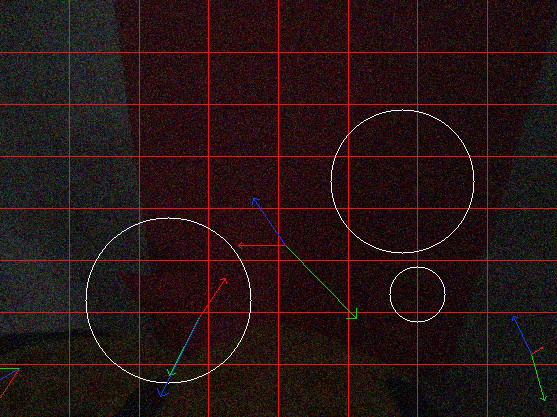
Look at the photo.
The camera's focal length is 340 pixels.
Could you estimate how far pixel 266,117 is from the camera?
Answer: about 2.9 inches
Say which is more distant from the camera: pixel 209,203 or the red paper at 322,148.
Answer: pixel 209,203
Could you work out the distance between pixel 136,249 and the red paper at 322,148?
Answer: about 3.5 inches
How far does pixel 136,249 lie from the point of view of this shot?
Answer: about 5.0 inches
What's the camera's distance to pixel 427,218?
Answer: about 2.4 inches
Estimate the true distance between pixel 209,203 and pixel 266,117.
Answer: about 1.2 inches
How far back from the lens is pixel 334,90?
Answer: about 2.5 inches
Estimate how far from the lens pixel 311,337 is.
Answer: about 3.2 inches
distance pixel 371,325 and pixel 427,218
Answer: about 1.1 inches
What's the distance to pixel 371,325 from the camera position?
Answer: about 2.9 inches
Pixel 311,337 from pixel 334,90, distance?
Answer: about 2.2 inches
